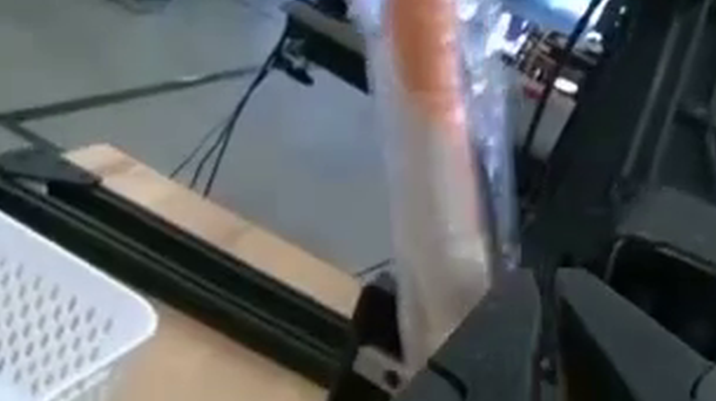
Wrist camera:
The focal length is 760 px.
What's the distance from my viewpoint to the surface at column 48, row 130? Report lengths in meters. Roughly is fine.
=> approximately 2.75 m
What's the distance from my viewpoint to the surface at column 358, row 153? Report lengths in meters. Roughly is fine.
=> approximately 3.93 m
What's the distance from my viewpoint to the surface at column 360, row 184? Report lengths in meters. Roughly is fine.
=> approximately 3.58 m
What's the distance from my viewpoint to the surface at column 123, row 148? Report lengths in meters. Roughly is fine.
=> approximately 2.88 m
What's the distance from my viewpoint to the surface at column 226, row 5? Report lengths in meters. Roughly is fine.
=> approximately 5.31 m
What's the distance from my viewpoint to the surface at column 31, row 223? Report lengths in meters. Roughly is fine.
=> approximately 0.58 m
